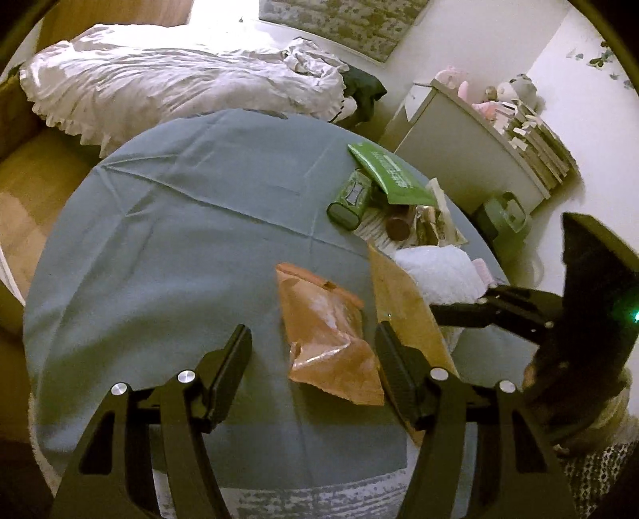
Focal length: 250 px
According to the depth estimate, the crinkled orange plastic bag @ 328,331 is 11.4 centimetres from the camera.
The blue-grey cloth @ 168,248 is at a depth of 12.6 centimetres.
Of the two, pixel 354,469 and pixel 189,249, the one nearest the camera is pixel 354,469.
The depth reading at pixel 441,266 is 19.2 centimetres.
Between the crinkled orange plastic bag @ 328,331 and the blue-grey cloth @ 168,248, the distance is 10.2 centimetres.
